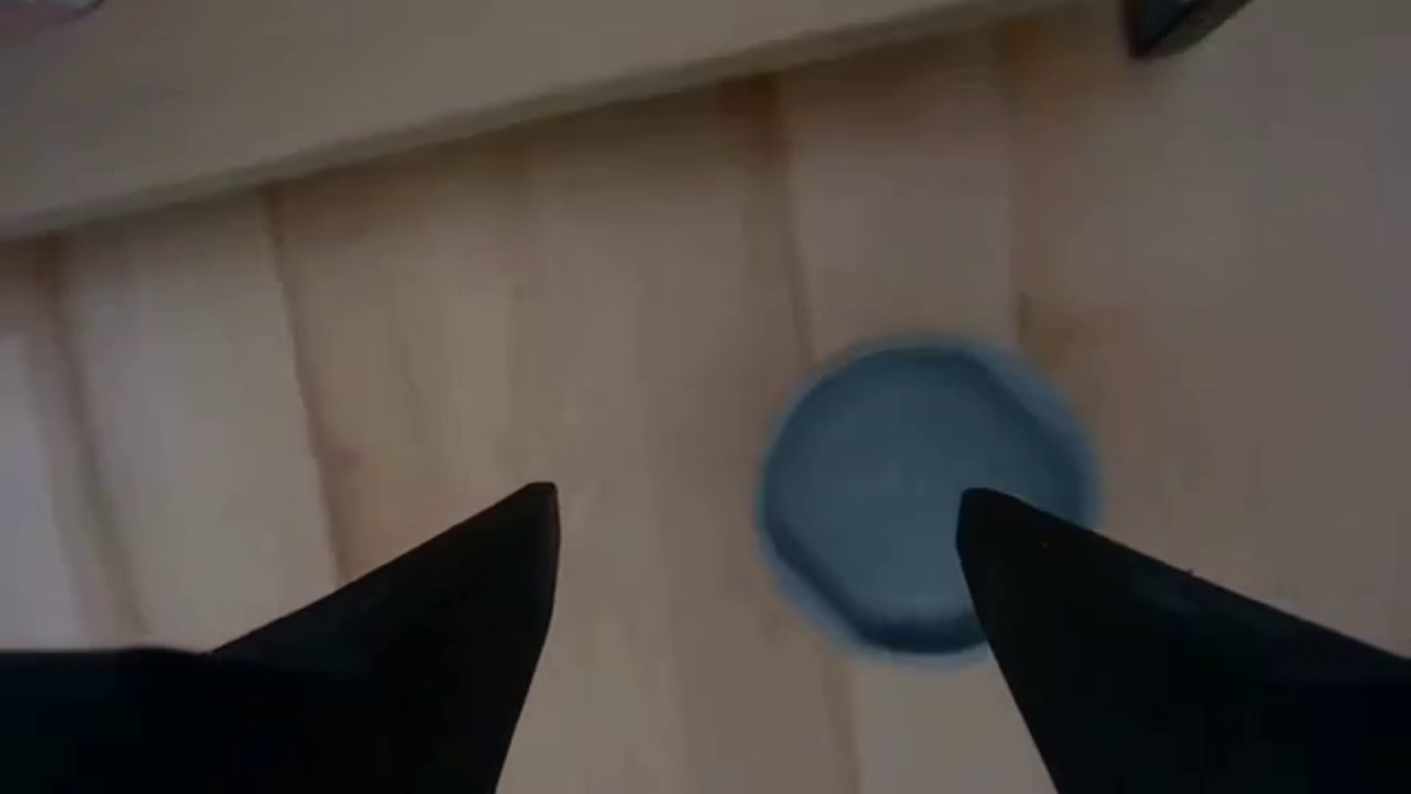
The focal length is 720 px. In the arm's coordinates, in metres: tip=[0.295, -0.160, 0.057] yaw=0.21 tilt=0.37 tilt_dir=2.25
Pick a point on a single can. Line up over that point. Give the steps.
Single can: at (927, 497)
Going straight down, the gripper lands at: (795, 488)
Offset right in the picture: about 0.028 m
Offset up in the picture: about -0.001 m
Picture right, in the arm's axes = (cos(yaw), sin(yaw)) = (cos(0.21), sin(0.21)) = (0.978, 0.208)
Picture up, in the arm's axes = (-sin(yaw), cos(yaw)) = (-0.208, 0.978)
Move = offset right * picture right + offset up * picture up = 0.028 * (0.978, 0.208) + (-0.001) * (-0.208, 0.978) = (0.028, 0.005) m
Goal = tip + move = (0.295, -0.160) + (0.028, 0.005) = (0.323, -0.155) m
Length of the move = sqrt(0.028^2 + 0.005^2) = 0.028 m
Lined up before moving (within 0.02 m)? 0.028 >= 0.02, so no
